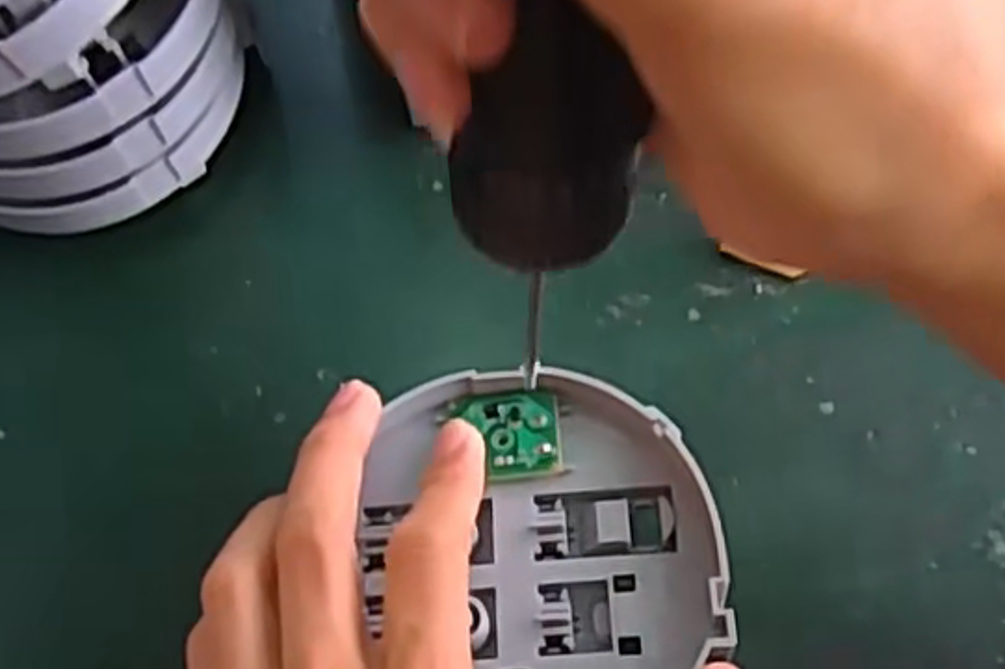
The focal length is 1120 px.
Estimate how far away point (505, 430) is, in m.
0.29
